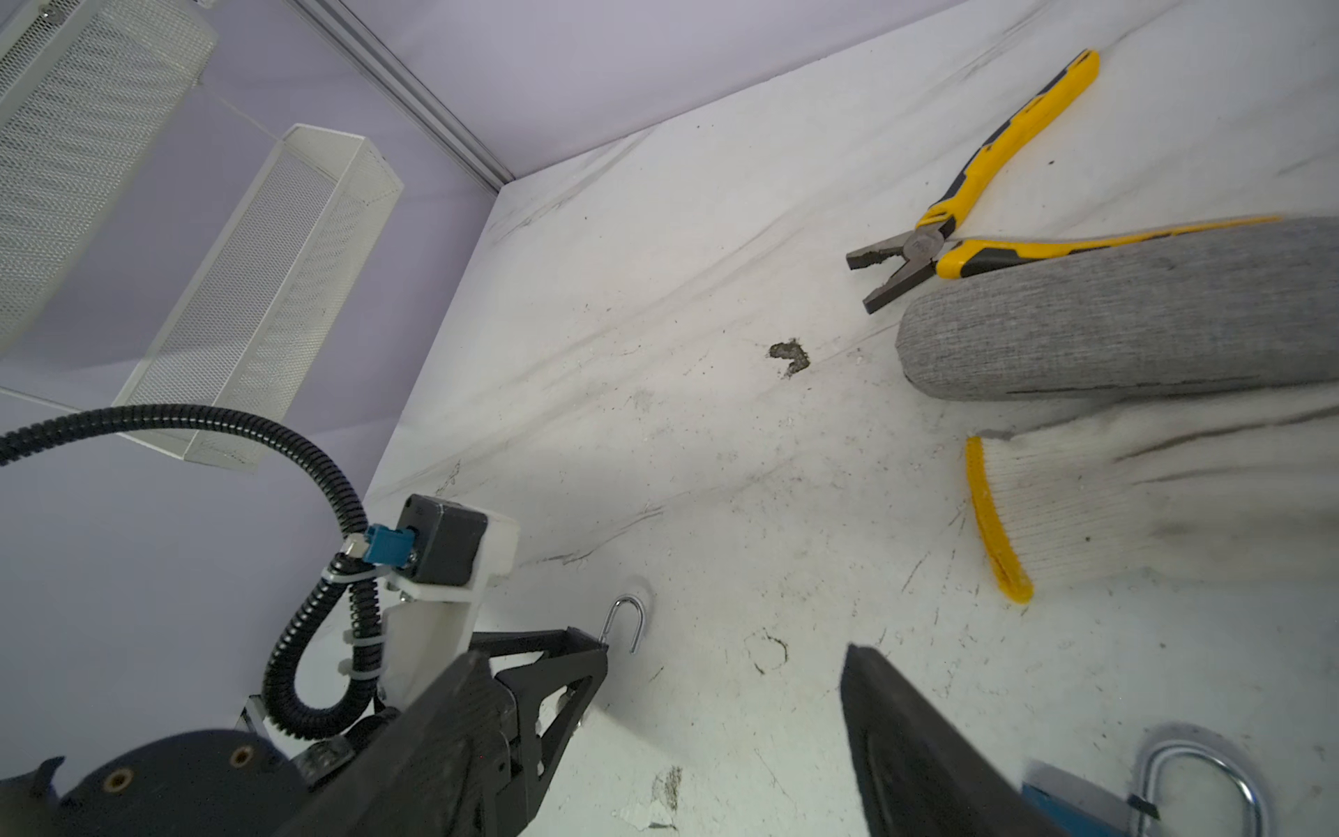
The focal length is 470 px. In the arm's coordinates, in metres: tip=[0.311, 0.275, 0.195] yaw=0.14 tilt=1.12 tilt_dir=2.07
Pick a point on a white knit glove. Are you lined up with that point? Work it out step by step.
White knit glove: pixel (1160, 492)
Going straight down, the gripper lands at: (879, 690)
Error right in the picture ≈ 0.120 m
Error up in the picture ≈ 0.058 m
Picture right, in the arm's axes = (cos(yaw), sin(yaw)) = (cos(0.14), sin(0.14)) = (0.990, 0.140)
Picture up, in the arm's axes = (-sin(yaw), cos(yaw)) = (-0.140, 0.990)
Move = error right × picture right + error up × picture up = 0.120 × (0.990, 0.140) + 0.058 × (-0.140, 0.990) = (0.111, 0.074) m
Goal = tip + move = (0.311, 0.275) + (0.111, 0.074) = (0.422, 0.349) m
Distance to move = √(0.111² + 0.074²) = 0.133 m
Lined up (within 0.02 m)? 0.133 ≥ 0.02, so no
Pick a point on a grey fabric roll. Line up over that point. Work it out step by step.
Grey fabric roll: pixel (1123, 319)
Going straight down, the gripper lands at: (879, 690)
Error right in the picture ≈ 0.131 m
Error up in the picture ≈ 0.118 m
Picture right, in the arm's axes = (cos(yaw), sin(yaw)) = (cos(0.14), sin(0.14)) = (0.990, 0.140)
Picture up, in the arm's axes = (-sin(yaw), cos(yaw)) = (-0.140, 0.990)
Move = error right × picture right + error up × picture up = 0.131 × (0.990, 0.140) + 0.118 × (-0.140, 0.990) = (0.113, 0.135) m
Goal = tip + move = (0.311, 0.275) + (0.113, 0.135) = (0.424, 0.410) m
Distance to move = √(0.113² + 0.135²) = 0.176 m
Already lined up (within 0.02 m)? 0.176 ≥ 0.02, so no
